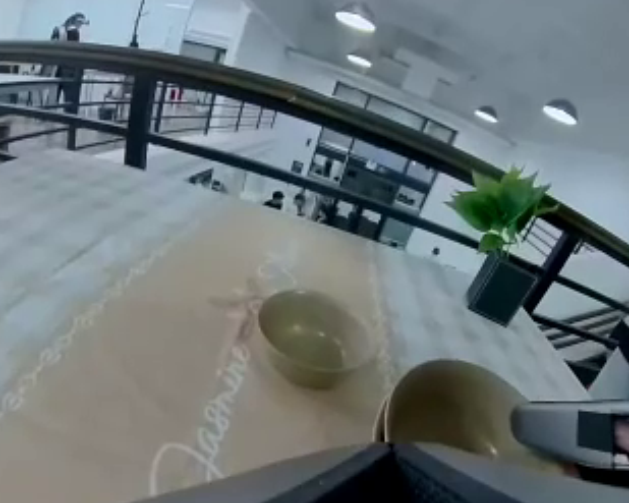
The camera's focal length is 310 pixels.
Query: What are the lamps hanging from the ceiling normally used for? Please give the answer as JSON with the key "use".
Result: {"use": "lighting the room"}
Query: Depth comparison between the potted green plant located at (499, 212) and the railing located at (149, 82): which is farther?
Result: The railing
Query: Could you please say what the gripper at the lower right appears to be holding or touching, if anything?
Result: It appears to be at the rim of a brownish-green bowl, though whether it is gripping it firmly isn't clear.
Query: In three-dimensional space, how far apart are the point at (465, 438) and the potted green plant located at (499, 212)?
Result: Roughly 14.7 in
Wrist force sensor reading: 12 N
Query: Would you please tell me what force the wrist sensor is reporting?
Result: 12 N
Query: Estimate, in the real 3D scene, the distance from the railing located at (149, 82) to the point at (391, 334).
Result: Roughly 34.9 in
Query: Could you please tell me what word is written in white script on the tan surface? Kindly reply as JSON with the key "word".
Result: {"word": "Jasmine"}
